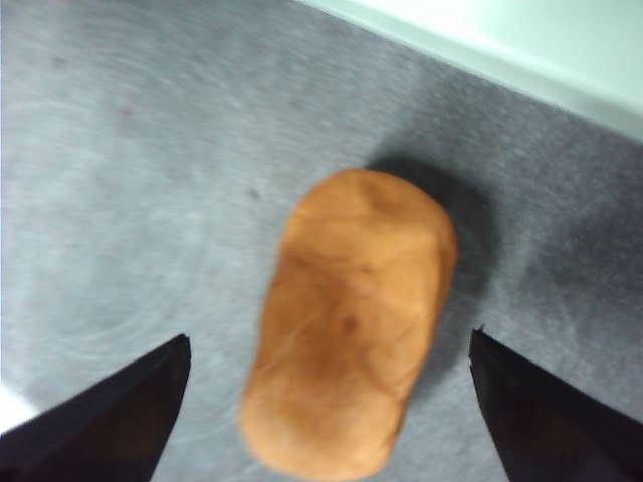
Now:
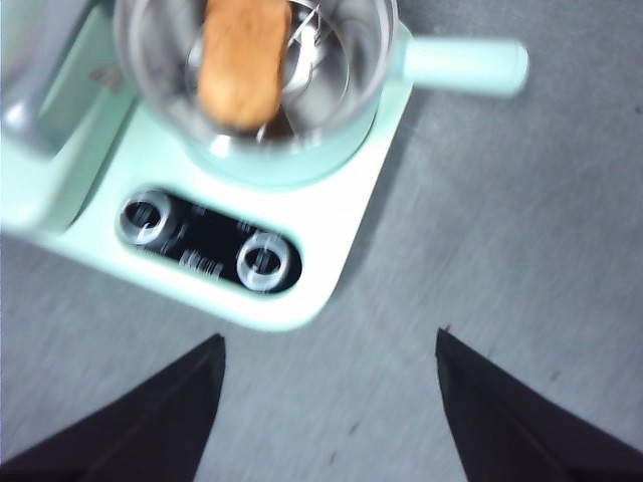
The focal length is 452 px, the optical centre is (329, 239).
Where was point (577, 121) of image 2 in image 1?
out of view
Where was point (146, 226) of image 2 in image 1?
out of view
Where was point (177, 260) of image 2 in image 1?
out of view
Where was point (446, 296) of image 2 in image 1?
out of view
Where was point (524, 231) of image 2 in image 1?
out of view
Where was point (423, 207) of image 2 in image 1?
out of view
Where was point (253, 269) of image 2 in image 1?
out of view
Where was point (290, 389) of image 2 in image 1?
out of view
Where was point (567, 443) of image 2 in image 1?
on the gripper
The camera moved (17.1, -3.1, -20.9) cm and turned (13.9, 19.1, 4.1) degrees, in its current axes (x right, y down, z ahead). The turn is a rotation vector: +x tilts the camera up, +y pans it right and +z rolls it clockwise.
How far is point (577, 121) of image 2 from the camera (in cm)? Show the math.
Match in image 1: out of view, so can't triangulate
Estimated depth ≈ 39.8 cm
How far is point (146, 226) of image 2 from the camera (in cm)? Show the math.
Match in image 1: out of view, so can't triangulate
Estimated depth ≈ 30.0 cm
